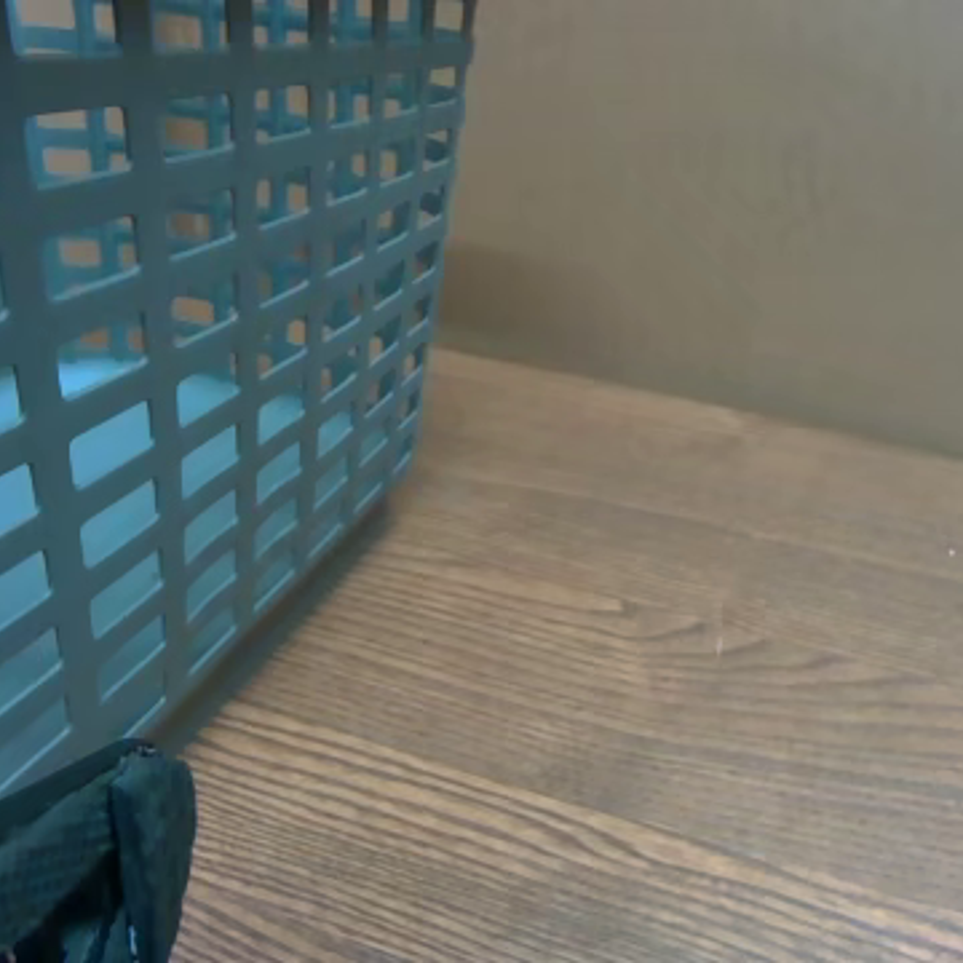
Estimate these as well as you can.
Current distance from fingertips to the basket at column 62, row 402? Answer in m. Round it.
0.16 meters.

